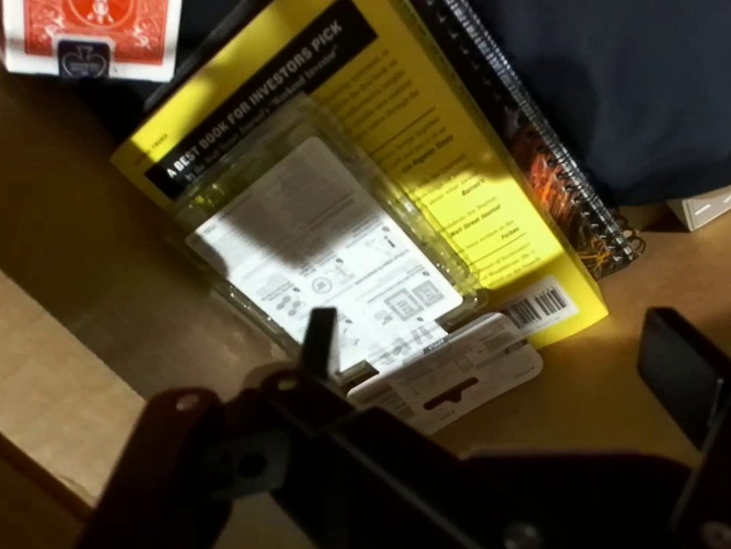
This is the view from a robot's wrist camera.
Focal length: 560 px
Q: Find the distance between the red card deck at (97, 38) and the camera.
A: about 24.6 cm
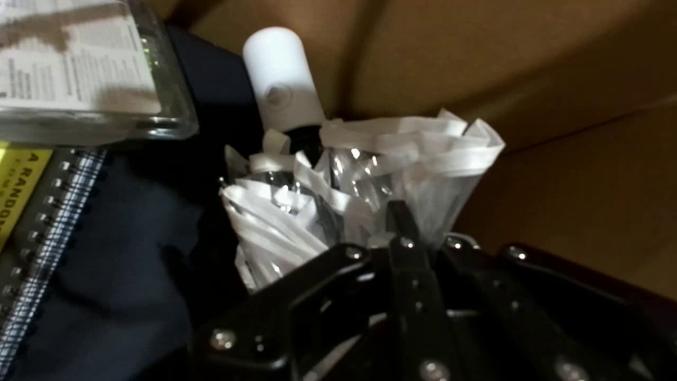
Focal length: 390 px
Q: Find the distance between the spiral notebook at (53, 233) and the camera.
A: about 18.5 cm
